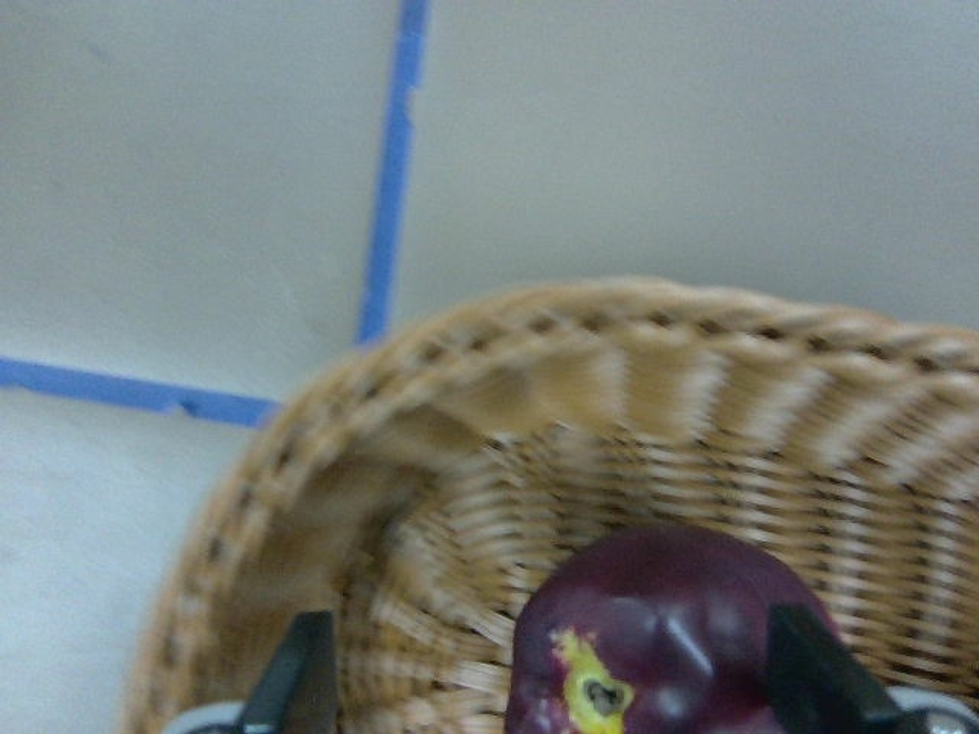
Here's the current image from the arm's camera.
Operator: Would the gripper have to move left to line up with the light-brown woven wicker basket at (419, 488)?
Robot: Yes.
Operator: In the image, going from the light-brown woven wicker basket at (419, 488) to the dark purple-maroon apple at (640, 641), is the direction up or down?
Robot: Down.
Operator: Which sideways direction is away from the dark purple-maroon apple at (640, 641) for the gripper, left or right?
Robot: Left.
